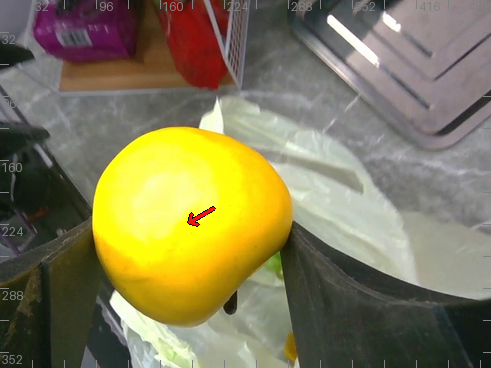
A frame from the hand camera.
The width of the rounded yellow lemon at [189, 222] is 0.066 meters.
